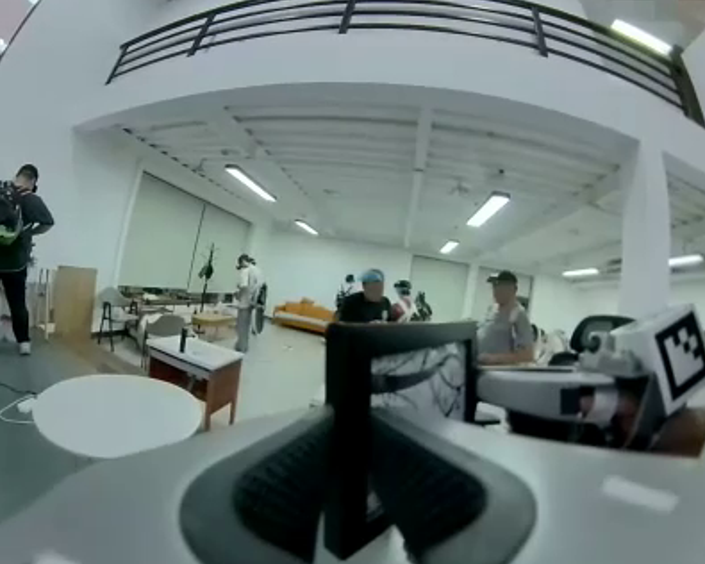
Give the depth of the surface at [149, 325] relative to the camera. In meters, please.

2.473 meters or so.

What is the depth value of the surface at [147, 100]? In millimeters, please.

1744 millimeters.

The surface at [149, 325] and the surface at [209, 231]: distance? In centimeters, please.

It comes to 315.8 centimeters.

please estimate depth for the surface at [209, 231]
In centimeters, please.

The surface at [209, 231] sits about 512.4 centimeters away.

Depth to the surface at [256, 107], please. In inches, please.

85.5 inches.

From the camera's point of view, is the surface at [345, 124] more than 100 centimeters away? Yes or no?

yes

